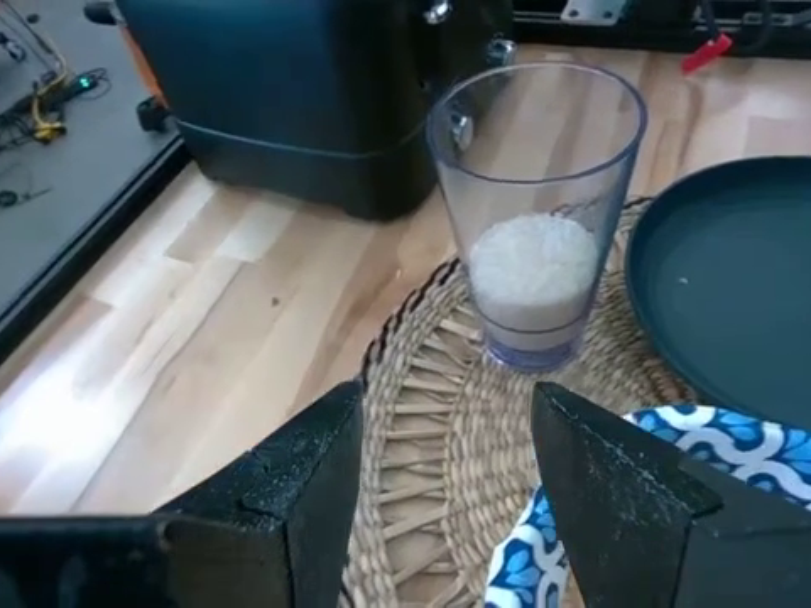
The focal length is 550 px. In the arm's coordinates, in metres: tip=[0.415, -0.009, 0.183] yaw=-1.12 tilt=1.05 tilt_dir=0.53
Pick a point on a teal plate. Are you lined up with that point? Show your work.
Teal plate: at (800, 287)
Going straight down, the gripper lands at: (477, 600)
Offset right in the image ≈ 0.194 m
Offset up in the image ≈ 0.148 m
Image right, in the arm's axes = (cos(yaw), sin(yaw)) = (cos(-1.12), sin(-1.12)) = (0.436, -0.900)
Image up, in the arm's axes = (-sin(yaw), cos(yaw)) = (0.900, 0.436)
Move = offset right × image right + offset up × image up = 0.194 × (0.436, -0.900) + 0.148 × (0.900, 0.436) = (0.218, -0.110) m
New position = tip + move = (0.415, -0.009) + (0.218, -0.110) = (0.633, -0.119) m
Length of the move = √(0.218² + (-0.110)²) = 0.244 m
Lined up (within 0.02 m)? 0.244 ≥ 0.02, so no
